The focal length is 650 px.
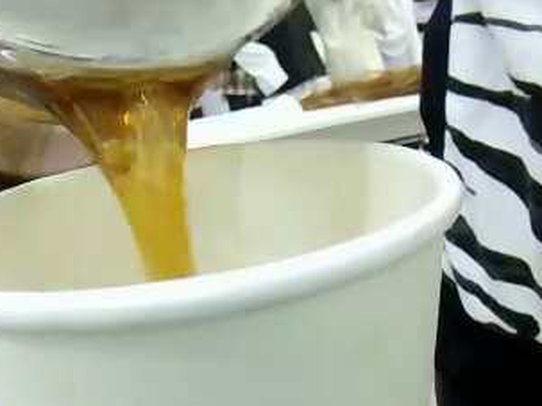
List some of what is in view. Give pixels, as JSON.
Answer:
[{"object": "drink", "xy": [149, 169]}]

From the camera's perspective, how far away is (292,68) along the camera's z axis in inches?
128.68

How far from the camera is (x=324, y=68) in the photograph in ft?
11.116

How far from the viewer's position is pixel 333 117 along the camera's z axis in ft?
5.406

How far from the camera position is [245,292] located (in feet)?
0.199

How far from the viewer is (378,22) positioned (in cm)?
352.4

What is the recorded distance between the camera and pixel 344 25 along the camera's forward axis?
332.2 centimetres
